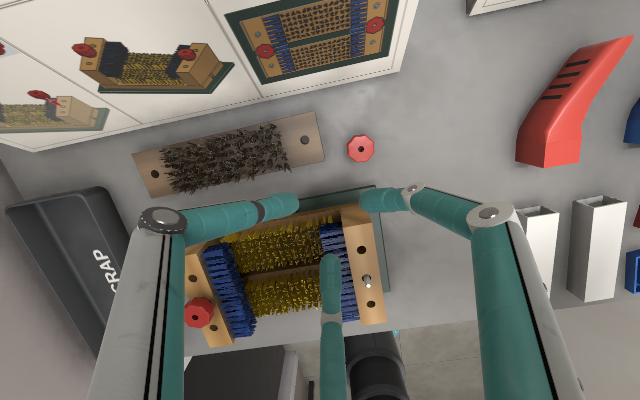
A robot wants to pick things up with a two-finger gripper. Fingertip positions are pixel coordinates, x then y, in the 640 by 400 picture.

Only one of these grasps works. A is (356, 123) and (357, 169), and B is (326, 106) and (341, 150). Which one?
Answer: A

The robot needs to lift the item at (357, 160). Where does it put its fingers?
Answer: [[343, 163], [376, 129]]

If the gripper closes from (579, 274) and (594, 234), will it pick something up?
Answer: No

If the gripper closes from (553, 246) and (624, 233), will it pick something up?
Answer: Yes

